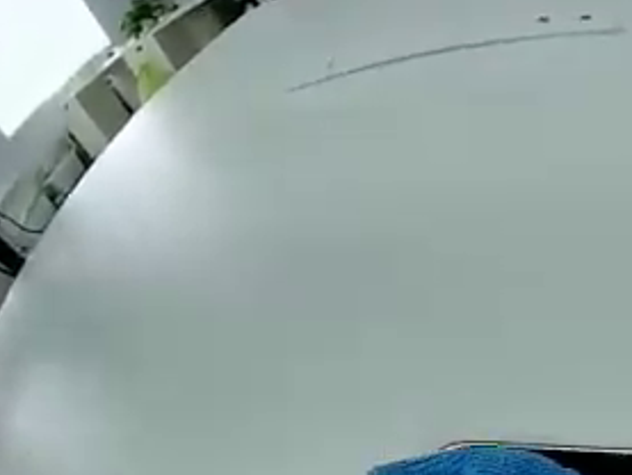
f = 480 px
- The spot at pixel (x=206, y=181) — depth?
- 39.2 centimeters
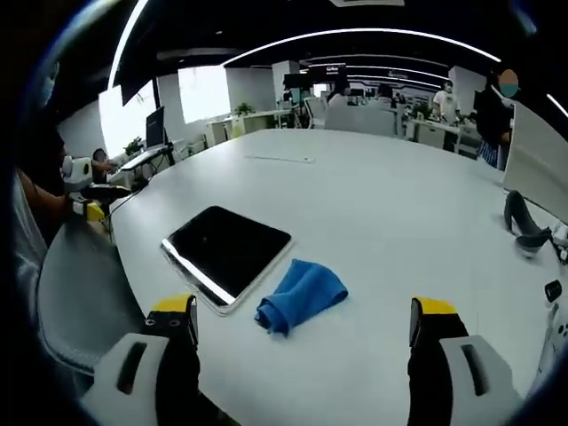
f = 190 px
- The spot at pixel (x=327, y=289) — depth?
- 20.4 centimeters
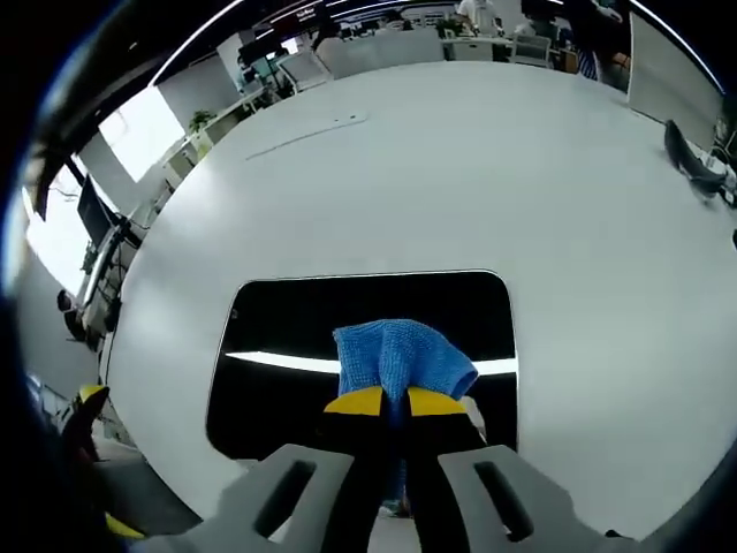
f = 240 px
- The blue cleaning cloth near (x=399, y=356) — depth?
- 11.1 centimeters
